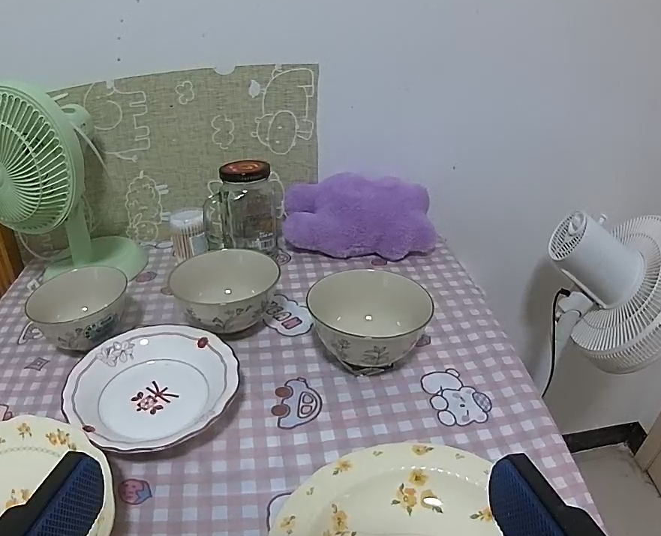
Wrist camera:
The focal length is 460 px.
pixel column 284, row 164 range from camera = 73 centimeters
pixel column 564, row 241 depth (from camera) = 68 centimeters
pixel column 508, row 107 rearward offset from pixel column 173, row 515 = 40 centimeters
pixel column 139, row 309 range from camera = 57 centimeters
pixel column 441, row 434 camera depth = 40 centimeters
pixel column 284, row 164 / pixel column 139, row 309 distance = 32 centimeters
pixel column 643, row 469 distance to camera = 112 centimeters
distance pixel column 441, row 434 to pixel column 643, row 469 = 124 centimeters
